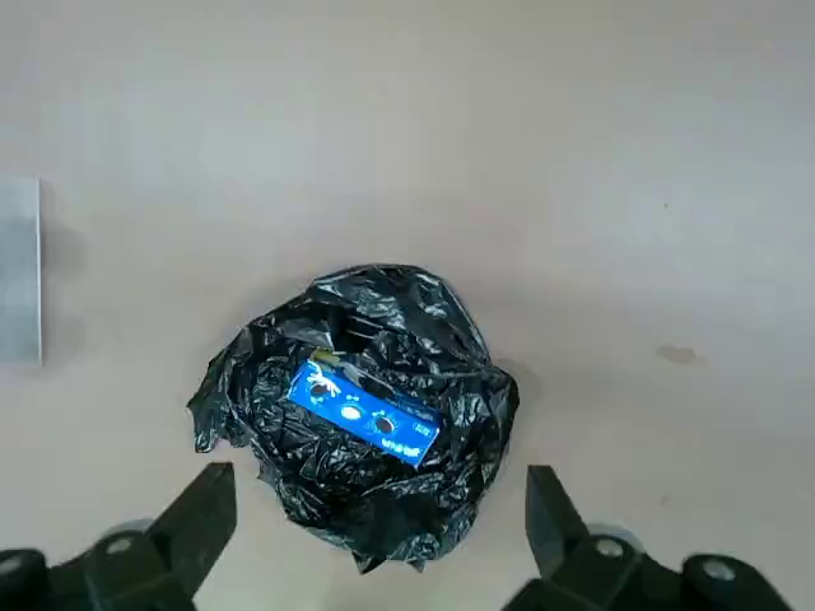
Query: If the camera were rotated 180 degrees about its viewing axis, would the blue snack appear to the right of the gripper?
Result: Yes.
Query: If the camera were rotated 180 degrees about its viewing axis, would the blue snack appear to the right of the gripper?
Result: Yes.
